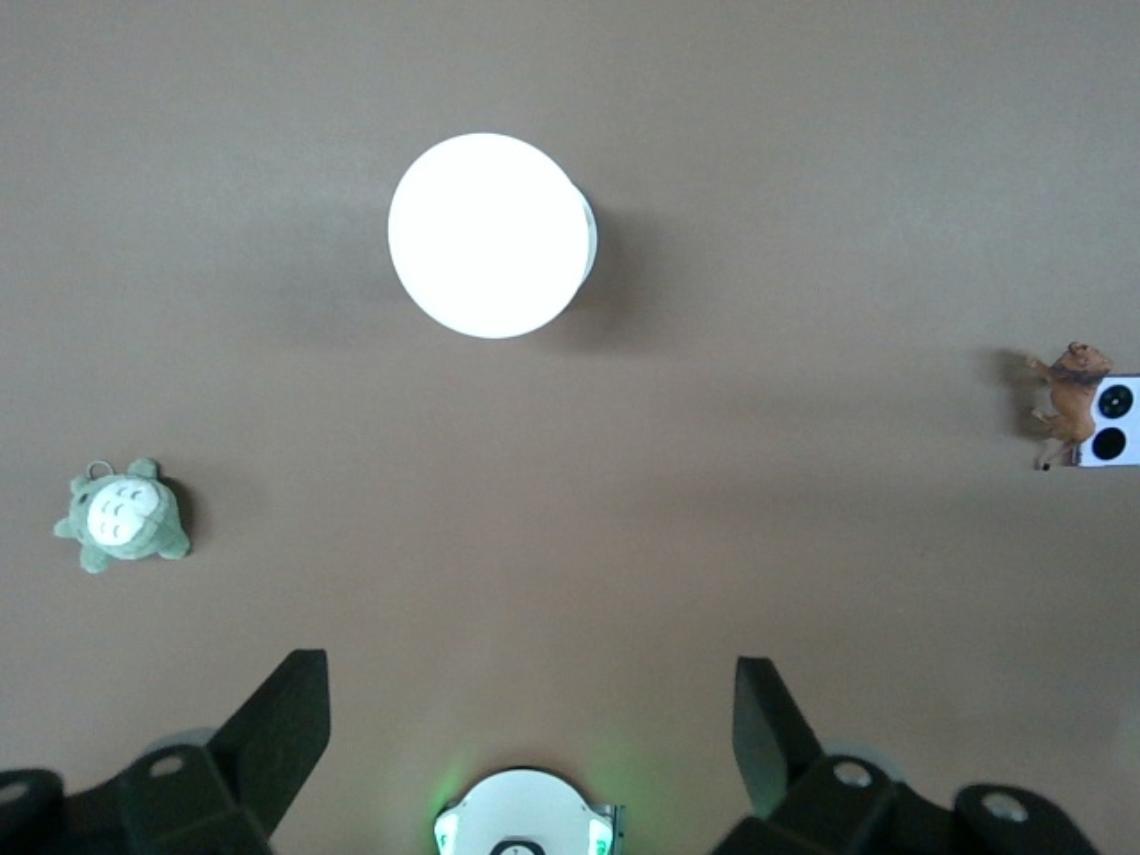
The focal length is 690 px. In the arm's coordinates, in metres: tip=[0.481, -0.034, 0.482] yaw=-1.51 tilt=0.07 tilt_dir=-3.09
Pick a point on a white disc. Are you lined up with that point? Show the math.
White disc: at (490, 234)
Going straight down, the gripper lands at: (564, 418)
Error right in the image ≈ -0.035 m
Error up in the image ≈ 0.139 m
Image right, in the arm's axes = (cos(yaw), sin(yaw)) = (cos(-1.51), sin(-1.51)) = (0.061, -0.998)
Image up, in the arm's axes = (-sin(yaw), cos(yaw)) = (0.998, 0.061)
Move = error right * image right + error up * image up = -0.035 * (0.061, -0.998) + 0.139 * (0.998, 0.061) = (0.137, 0.043) m
Target = tip + move = (0.481, -0.034) + (0.137, 0.043) = (0.618, 0.009) m
Length of the move = sqrt(0.137^2 + 0.043^2) = 0.144 m
Lined up (within 0.02 m)? 0.144 >= 0.02, so no
